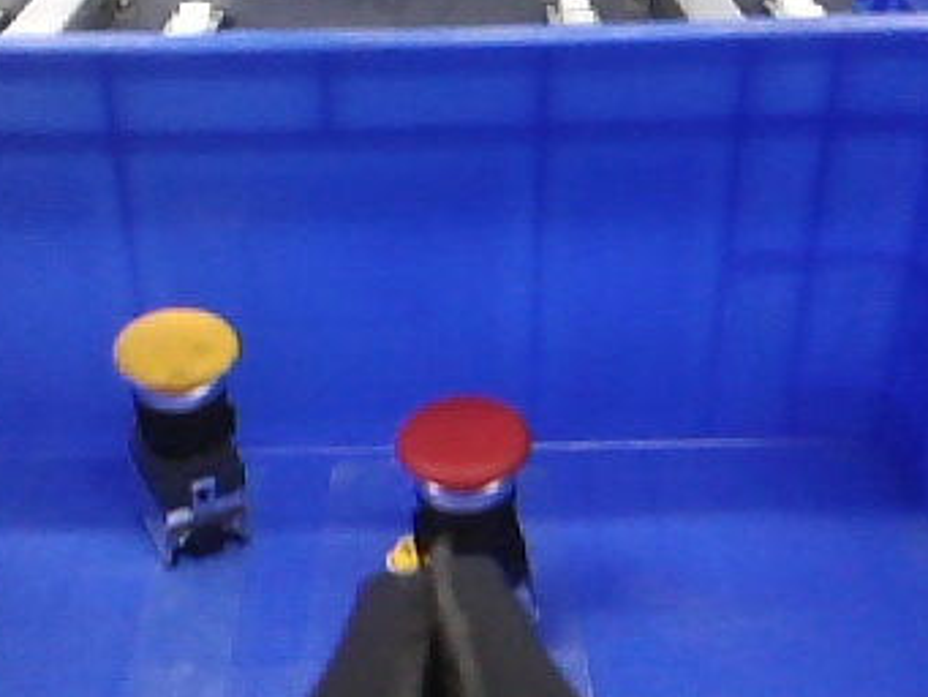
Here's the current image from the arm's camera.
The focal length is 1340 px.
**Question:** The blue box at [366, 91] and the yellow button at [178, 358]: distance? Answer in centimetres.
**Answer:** 10.3 cm

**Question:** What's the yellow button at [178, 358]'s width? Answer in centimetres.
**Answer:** 3.9 cm or so.

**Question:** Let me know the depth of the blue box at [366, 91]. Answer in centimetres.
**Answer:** It's 42.7 cm away.

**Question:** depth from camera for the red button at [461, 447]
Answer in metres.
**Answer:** Its depth is about 0.374 m.

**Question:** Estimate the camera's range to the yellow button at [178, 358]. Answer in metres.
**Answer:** About 0.415 m from the camera.

